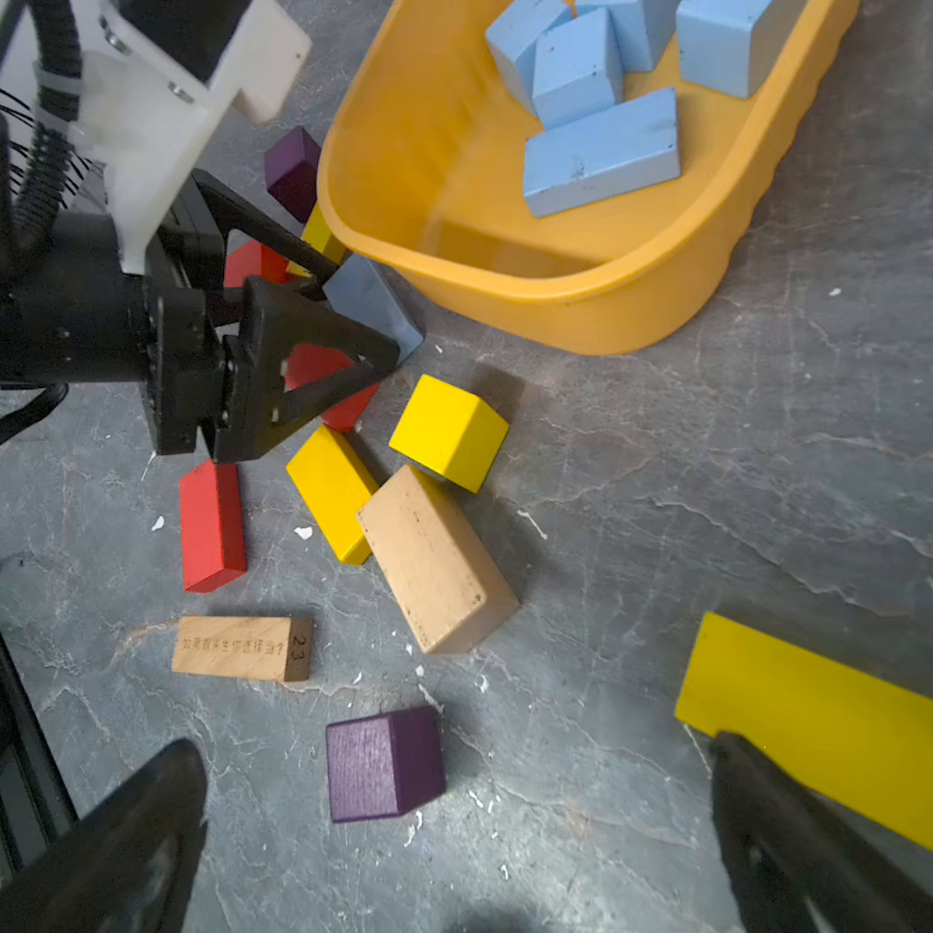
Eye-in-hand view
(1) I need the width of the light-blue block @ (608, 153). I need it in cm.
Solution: approximately 3.3 cm
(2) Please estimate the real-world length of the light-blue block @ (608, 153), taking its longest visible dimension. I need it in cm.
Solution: approximately 6.0 cm
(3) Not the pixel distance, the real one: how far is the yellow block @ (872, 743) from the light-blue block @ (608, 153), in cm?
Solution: approximately 19.8 cm
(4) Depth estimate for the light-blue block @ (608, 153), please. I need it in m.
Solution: approximately 0.205 m
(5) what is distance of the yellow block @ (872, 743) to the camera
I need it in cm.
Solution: approximately 12.7 cm
